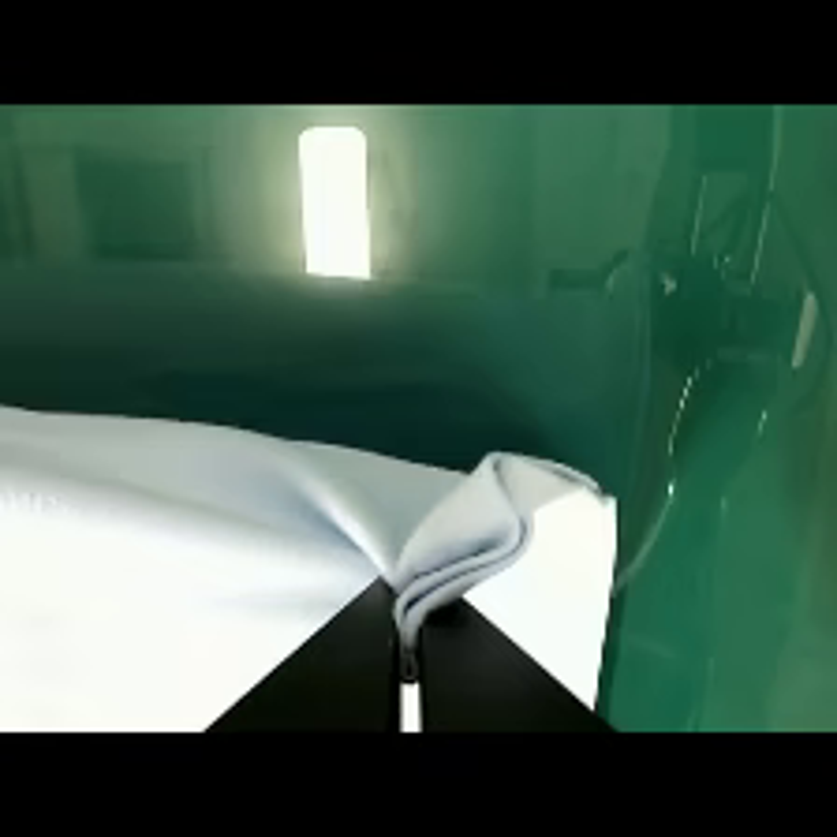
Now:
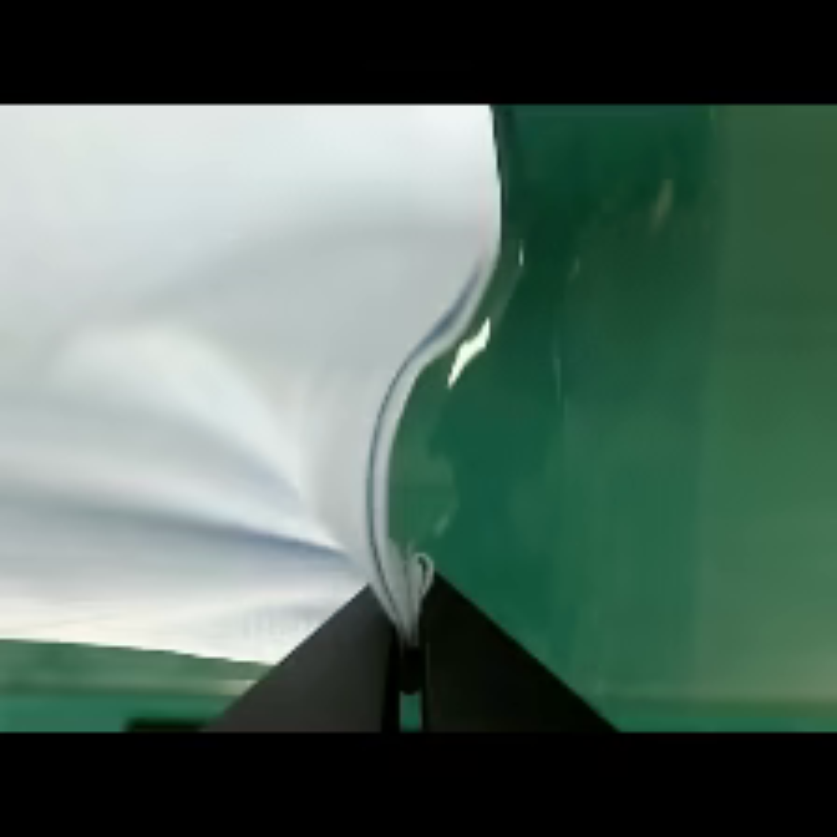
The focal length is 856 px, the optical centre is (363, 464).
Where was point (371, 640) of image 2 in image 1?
on the gripper
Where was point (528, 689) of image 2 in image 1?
on the gripper
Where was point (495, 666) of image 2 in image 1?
on the gripper
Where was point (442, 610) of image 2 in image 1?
on the gripper
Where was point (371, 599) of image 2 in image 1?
on the gripper
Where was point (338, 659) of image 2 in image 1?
on the gripper
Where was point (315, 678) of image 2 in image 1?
on the gripper
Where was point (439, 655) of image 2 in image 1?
on the gripper
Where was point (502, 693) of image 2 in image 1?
on the gripper
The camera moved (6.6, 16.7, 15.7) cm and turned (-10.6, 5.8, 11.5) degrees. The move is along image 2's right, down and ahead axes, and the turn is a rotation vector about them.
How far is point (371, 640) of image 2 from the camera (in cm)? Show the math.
In image 1: it moves with the camera, so can't triangulate
Depth by eye ≈ 13.1 cm
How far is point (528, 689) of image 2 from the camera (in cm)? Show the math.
In image 1: it moves with the camera, so can't triangulate
Depth by eye ≈ 11.3 cm
